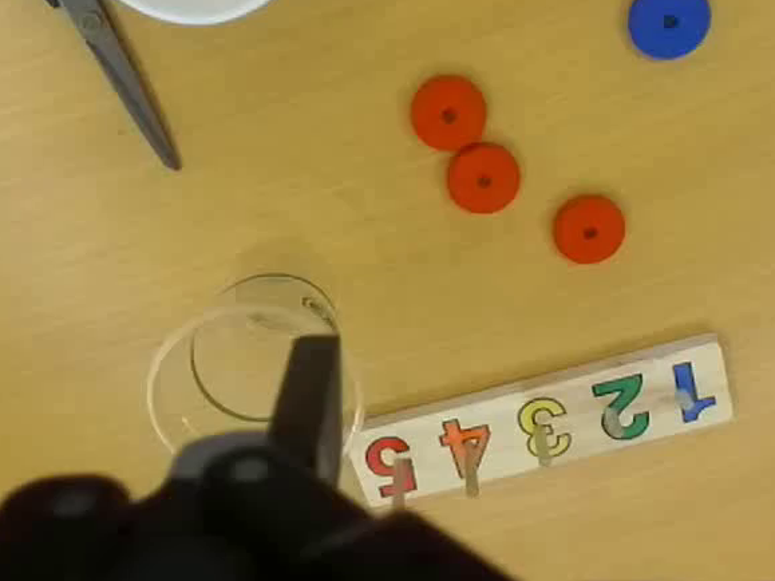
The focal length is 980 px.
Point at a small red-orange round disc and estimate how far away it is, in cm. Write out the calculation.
Pixel: (586, 220)
Edge pixels: (553, 229), (624, 229)
Size in pixels = 624 − 553 = 71 px
Physical size ≈ 3.7 cm
Depth = focal length × physical size ÷ size in pixels = 980 × 3.7 ÷ 71 = 51.1 cm
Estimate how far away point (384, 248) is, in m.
0.523
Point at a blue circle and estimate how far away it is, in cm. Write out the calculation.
Pixel: (669, 6)
Edge pixels: (628, 19), (711, 19)
Size in pixels = 711 − 628 = 83 px
Physical size ≈ 3.9 cm
Depth = focal length × physical size ÷ size in pixels = 980 × 3.9 ÷ 83 = 46.0 cm
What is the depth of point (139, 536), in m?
0.109
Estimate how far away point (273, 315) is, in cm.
51.6
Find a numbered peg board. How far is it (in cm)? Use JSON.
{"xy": [628, 400], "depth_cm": 55.3}
